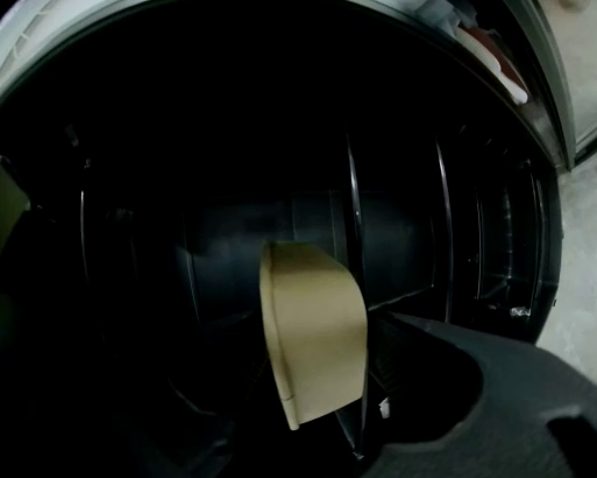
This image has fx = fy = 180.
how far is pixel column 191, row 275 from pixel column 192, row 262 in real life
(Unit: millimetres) Estimated: 23 millimetres.
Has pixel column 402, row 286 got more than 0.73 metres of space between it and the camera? No
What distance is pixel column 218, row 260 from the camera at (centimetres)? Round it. The depth is 30 centimetres.
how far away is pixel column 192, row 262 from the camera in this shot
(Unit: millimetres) 289 millimetres.
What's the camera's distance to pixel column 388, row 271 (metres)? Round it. Depth: 0.37 metres.
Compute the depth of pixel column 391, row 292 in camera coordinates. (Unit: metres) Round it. Looks like 0.38 metres.
